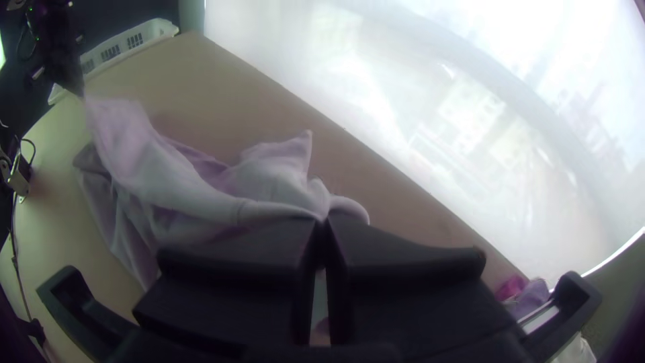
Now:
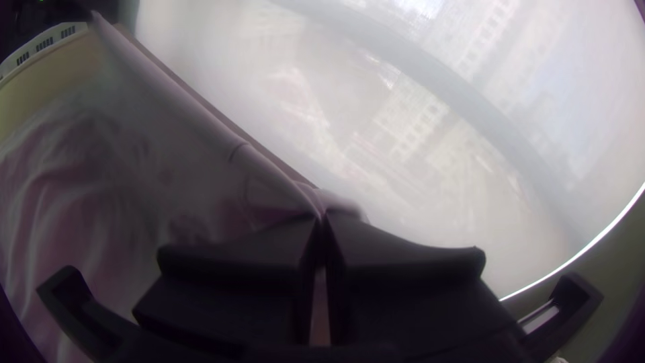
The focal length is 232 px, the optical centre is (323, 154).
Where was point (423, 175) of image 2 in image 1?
[489, 169]
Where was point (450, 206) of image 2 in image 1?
[511, 198]
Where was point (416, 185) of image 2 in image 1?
[483, 178]
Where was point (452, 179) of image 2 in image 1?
[513, 173]
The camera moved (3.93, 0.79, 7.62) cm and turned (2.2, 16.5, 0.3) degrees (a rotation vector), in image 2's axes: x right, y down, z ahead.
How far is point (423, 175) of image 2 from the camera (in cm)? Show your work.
In image 1: (489, 169)
Lens distortion: too large to triangulate
Depth ≈ 45.6 cm
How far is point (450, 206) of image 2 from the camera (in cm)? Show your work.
In image 1: (511, 198)
Lens distortion: too large to triangulate
Depth ≈ 45.2 cm
